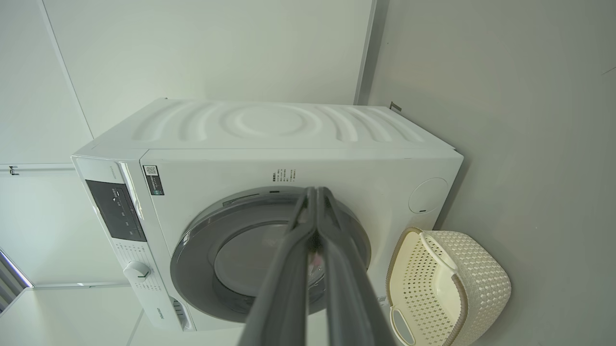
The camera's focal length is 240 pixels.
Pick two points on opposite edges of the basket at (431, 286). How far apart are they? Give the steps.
Actual size ≈ 29.4 cm
Opposite edges: (387, 286), (510, 286)
Size in pixels = 510 − 387 = 123 px
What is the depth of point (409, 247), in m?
0.591
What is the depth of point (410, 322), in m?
0.660
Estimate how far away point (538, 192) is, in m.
0.405
